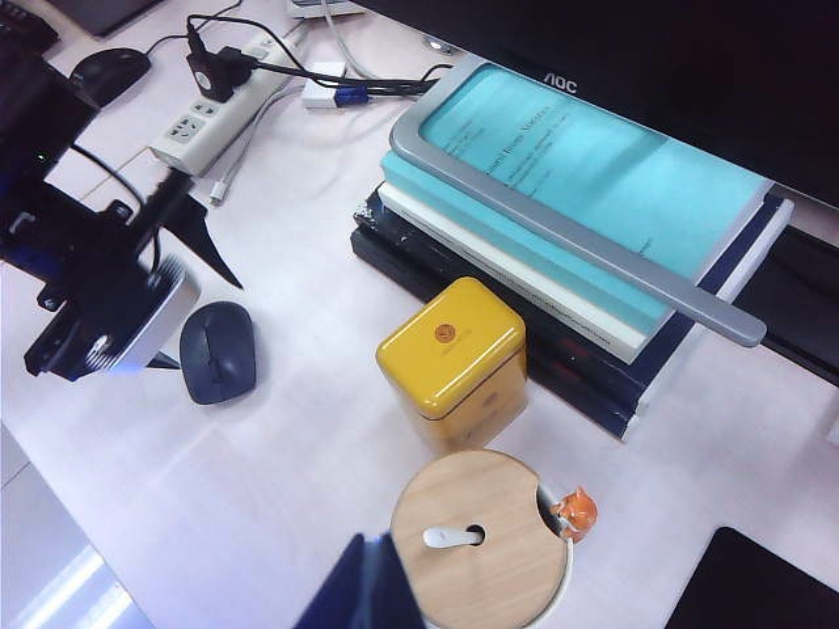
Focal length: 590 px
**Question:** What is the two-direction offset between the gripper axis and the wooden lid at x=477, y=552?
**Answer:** 1.4 inches right, then 8.6 inches down

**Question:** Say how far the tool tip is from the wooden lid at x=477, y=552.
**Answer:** 10.8 inches

